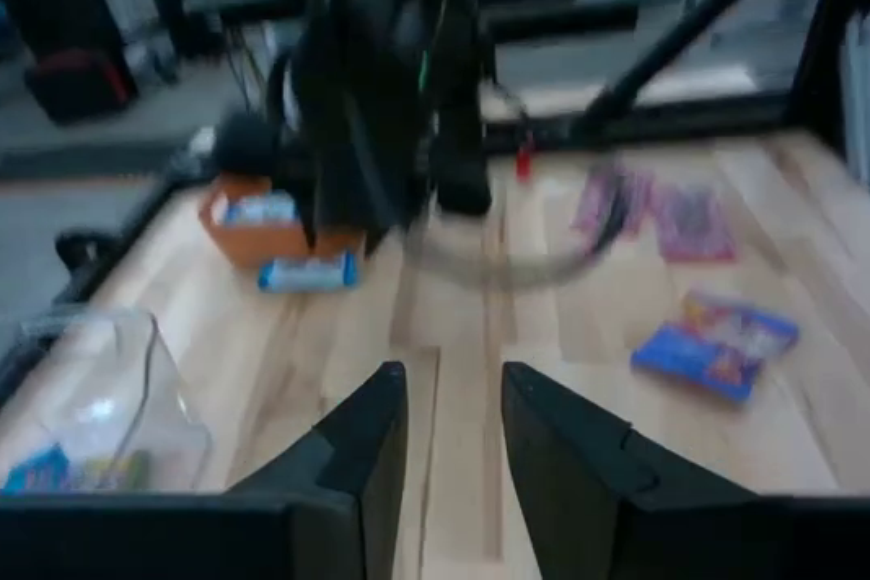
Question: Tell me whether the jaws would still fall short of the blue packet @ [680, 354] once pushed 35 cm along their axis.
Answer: No

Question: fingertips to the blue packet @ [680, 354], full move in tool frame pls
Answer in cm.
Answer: right 17.0, down 10.2, forward 21.7

